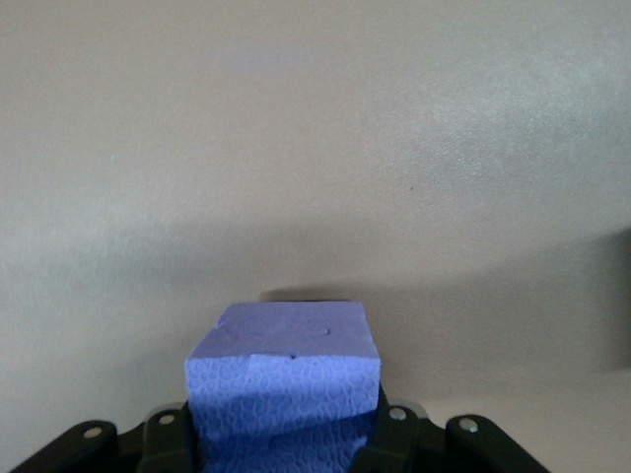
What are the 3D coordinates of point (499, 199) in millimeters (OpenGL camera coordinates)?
(82, 18, -173)

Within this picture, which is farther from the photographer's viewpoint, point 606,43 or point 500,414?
point 500,414

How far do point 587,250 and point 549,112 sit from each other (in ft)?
0.212

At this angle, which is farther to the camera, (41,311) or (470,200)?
(41,311)

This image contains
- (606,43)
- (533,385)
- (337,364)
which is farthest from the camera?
(533,385)

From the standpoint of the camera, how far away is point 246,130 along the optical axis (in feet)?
0.586

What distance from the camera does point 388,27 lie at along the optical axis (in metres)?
0.168

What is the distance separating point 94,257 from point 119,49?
0.336ft

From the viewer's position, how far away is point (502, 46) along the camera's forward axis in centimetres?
16.5

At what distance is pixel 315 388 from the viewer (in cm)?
11.6

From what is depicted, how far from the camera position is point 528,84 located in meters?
0.166

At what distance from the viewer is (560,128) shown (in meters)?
0.167

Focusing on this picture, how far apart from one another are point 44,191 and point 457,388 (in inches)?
8.98

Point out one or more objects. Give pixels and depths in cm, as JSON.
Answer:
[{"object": "purple block", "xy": [285, 380], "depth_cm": 11.5}]

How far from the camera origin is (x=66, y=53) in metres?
0.181

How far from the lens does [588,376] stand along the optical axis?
0.179 m

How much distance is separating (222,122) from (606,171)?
17.5 cm

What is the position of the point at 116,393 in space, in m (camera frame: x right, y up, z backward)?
(-0.107, -0.083, -0.201)
